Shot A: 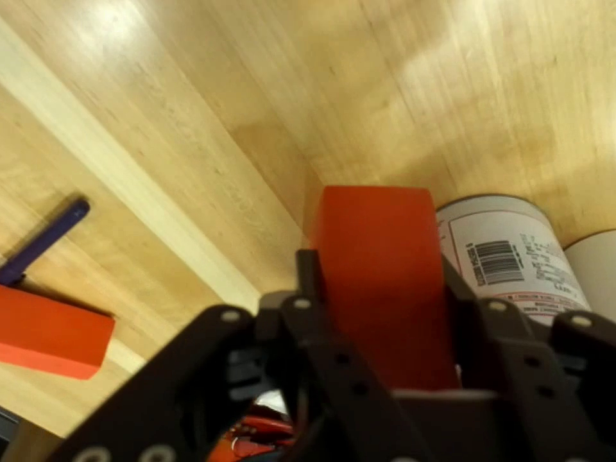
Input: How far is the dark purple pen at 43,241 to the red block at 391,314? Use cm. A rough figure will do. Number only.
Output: 22
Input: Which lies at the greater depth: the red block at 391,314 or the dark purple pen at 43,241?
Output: dark purple pen
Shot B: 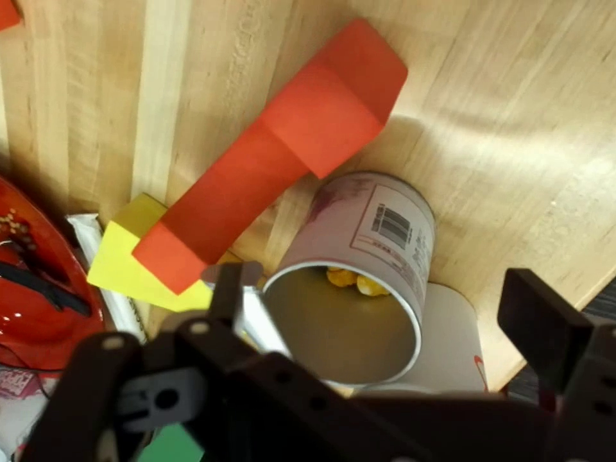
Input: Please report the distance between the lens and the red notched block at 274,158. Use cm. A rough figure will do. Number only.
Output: 23
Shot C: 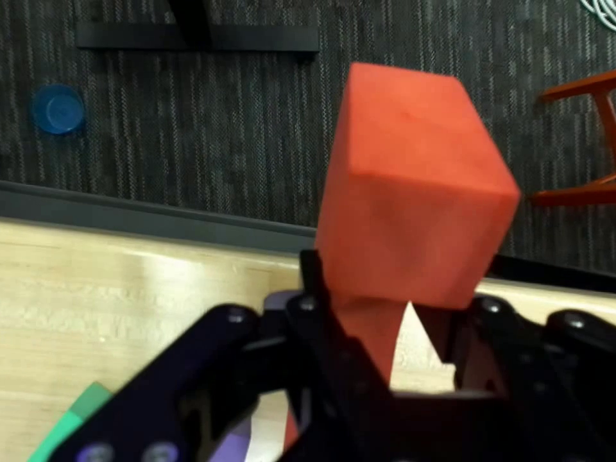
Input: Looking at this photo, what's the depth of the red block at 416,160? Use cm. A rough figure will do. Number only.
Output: 11
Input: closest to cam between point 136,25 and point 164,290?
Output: point 164,290
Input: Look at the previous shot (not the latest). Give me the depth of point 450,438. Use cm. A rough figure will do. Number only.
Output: 8
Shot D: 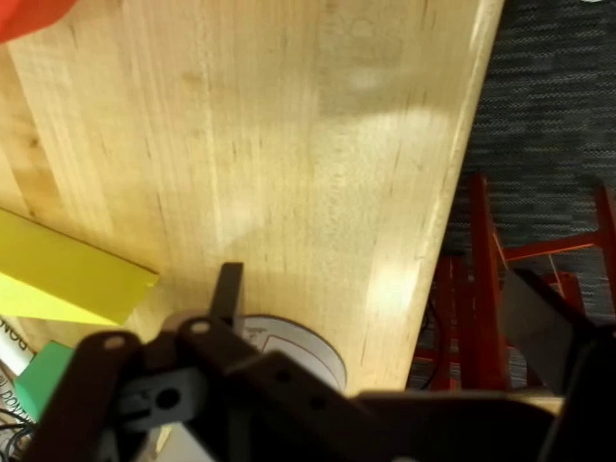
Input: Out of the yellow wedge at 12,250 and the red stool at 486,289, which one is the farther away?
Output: red stool
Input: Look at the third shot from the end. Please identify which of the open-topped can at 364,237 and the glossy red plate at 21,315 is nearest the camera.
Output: open-topped can
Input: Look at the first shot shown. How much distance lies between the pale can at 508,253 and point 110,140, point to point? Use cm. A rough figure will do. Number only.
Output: 19
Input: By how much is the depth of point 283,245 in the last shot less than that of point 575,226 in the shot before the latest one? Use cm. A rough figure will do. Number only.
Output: 117
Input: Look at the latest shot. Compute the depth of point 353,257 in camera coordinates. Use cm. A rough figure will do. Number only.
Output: 21
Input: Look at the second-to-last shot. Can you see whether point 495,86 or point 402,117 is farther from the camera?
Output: point 495,86
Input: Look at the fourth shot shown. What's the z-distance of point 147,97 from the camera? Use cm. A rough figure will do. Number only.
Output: 18
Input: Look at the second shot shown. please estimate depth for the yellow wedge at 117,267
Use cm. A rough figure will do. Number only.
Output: 31
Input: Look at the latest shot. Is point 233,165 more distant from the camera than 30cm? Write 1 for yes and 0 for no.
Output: 0
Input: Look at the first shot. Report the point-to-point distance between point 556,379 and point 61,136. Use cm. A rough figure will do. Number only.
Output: 23
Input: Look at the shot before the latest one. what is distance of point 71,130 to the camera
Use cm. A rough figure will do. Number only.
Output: 115
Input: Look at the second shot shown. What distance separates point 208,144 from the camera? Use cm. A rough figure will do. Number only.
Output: 29
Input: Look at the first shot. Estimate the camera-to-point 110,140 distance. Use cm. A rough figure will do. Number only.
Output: 23
